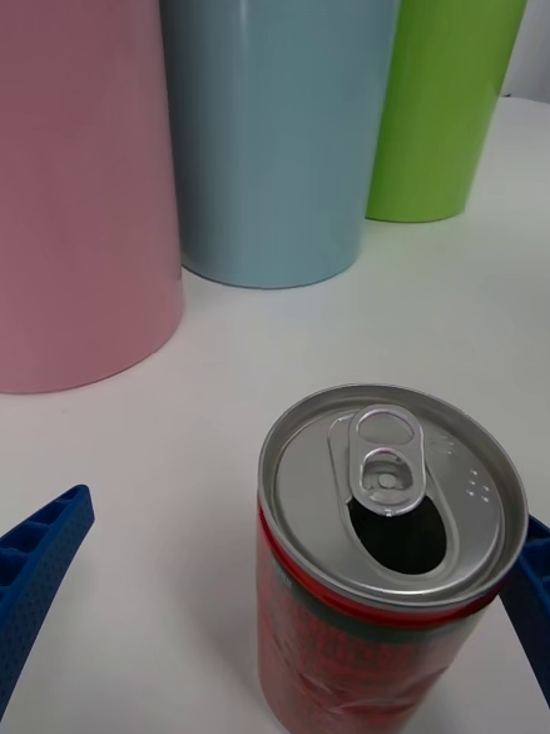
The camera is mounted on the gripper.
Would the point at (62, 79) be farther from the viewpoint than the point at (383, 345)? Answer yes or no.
No.
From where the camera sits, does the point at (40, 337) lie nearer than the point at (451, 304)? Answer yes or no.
Yes.
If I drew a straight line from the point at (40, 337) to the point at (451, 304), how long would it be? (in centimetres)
roughly 25.2 cm
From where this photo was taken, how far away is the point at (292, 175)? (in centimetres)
The camera is 28.9 cm from the point at (292, 175).
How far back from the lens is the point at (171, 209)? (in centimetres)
Approximately 26.4 cm.
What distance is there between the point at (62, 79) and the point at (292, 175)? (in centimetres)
They're about 14.2 cm apart.
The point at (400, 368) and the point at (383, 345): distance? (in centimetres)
It's about 2.3 cm.
